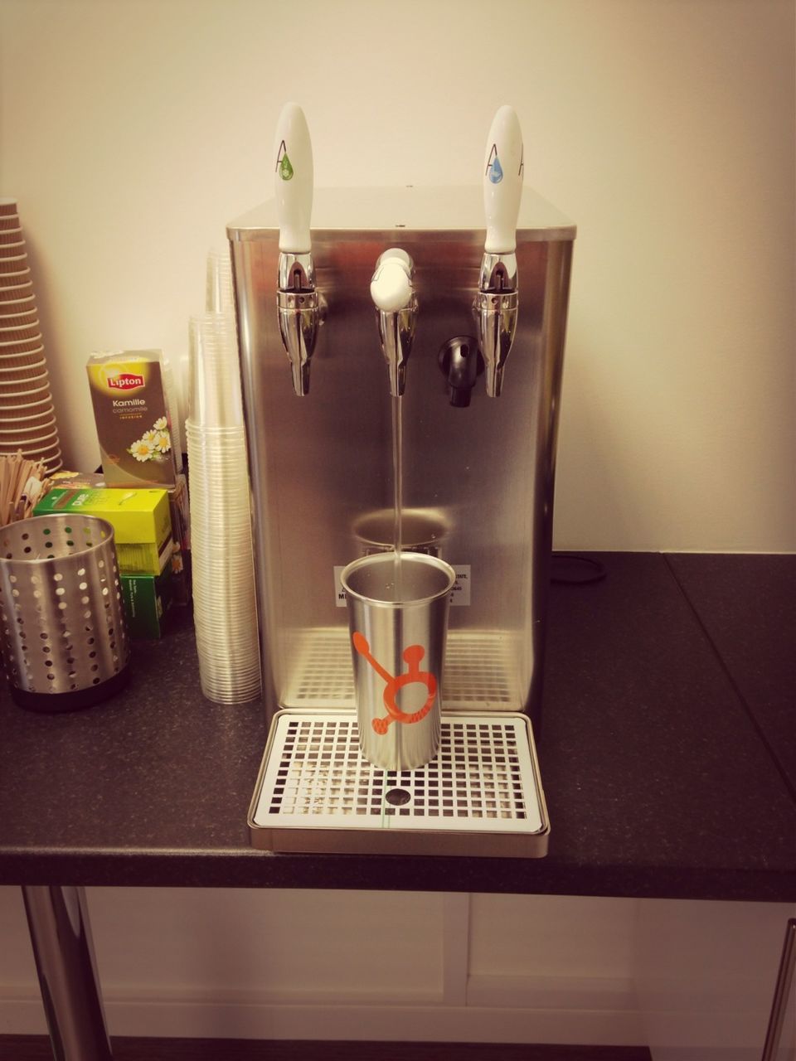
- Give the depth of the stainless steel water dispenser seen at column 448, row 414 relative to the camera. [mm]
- Estimated at 1027 mm.
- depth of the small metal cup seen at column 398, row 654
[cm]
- It's 100.1 cm away.
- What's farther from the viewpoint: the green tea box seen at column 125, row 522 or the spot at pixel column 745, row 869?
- The green tea box seen at column 125, row 522, it's more distant.
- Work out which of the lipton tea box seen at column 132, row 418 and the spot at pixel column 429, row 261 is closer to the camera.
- Pretty sure it's the spot at pixel column 429, row 261.
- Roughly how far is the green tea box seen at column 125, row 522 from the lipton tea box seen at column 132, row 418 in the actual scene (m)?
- About 0.124 m apart.
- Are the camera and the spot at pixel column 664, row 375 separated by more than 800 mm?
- yes
